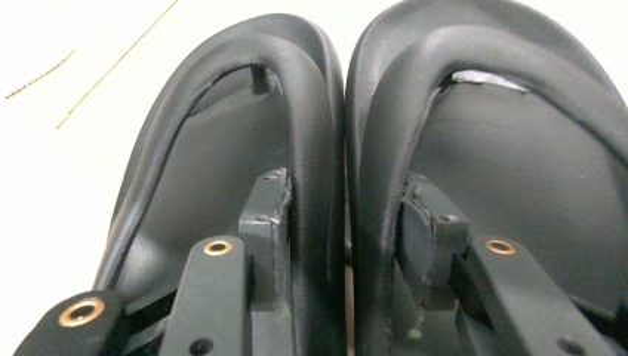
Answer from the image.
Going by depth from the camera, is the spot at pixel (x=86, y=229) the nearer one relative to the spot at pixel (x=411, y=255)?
No
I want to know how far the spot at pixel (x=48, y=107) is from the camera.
Somewhere near 10.0 inches.
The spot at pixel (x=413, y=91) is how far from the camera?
The spot at pixel (x=413, y=91) sits about 3.7 inches away.
